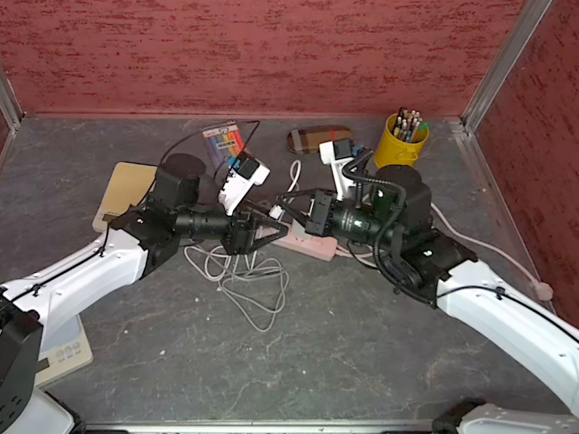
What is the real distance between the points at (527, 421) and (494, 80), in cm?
82.6
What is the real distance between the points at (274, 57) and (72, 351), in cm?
75.0
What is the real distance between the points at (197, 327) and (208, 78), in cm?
58.5
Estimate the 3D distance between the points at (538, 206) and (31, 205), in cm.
110.1
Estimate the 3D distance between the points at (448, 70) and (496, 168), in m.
0.271
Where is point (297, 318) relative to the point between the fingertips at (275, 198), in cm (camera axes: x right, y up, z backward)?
5.8, -23.8, -14.4
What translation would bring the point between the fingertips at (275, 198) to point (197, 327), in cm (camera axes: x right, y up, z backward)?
-13.1, -25.3, -13.7
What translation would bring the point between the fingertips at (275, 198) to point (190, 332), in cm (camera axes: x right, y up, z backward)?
-14.3, -26.1, -13.5
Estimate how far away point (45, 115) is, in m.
1.280
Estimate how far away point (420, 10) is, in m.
1.025
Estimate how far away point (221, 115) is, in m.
1.244
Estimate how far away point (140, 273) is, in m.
0.619
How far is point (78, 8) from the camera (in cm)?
102.2
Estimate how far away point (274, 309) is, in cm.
90.1
